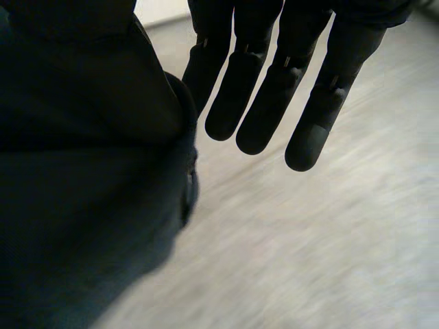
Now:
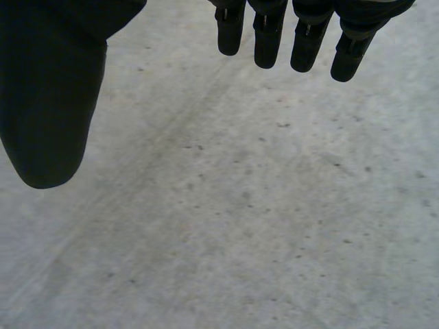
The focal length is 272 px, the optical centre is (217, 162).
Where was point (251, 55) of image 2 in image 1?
[248, 184]
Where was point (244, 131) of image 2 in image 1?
[212, 263]
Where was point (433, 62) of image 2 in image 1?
[435, 250]
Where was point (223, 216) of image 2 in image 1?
out of view
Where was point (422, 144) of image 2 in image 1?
out of view
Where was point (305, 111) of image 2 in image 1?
[283, 262]
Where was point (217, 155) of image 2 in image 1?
[175, 281]
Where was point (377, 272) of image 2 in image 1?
out of view
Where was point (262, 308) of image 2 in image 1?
out of view
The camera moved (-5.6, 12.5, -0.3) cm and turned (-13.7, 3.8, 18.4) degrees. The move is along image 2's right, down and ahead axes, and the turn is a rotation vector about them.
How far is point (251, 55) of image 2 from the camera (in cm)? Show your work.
Match in image 1: (248, 184)
Lens distortion: small
Without the rotation = (248, 184) rotated by (13.7, -3.8, -18.4) degrees = (225, 112)
Disparity in y = 112 - 55 = 57 px
Pixels from centre = 112 - 162 = -50 px
Depth = (focal length * move down - pixels from centre * move ahead) / disparity = (272 * 12.5 - (-50) * (-0.3)) / 57 = (3400 - 15) / 57 = 3385 / 57 = 59.4 cm
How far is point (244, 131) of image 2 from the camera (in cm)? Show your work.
Match in image 1: (212, 263)
Lens distortion: small
Without the rotation = (212, 263) rotated by (13.7, -3.8, -18.4) degrees = (215, 194)
Disparity in y = 194 - 131 = 63 px
Pixels from centre = 194 - 162 = 32 px
Depth = (focal length * move down - pixels from centre * move ahead) / disparity = (272 * 12.5 - 32 * (-0.3)) / 63 = (3400 - (-9.6)) / 63 = 3409.6 / 63 = 54.1 cm
